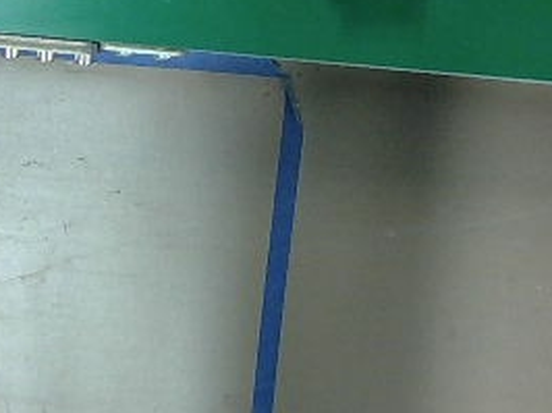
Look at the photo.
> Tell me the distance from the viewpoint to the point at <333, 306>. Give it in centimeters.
46.9 cm
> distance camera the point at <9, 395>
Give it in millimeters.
468 mm
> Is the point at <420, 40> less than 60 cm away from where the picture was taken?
Yes
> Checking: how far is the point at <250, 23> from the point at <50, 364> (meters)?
0.203 m
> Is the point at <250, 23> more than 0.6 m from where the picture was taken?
No
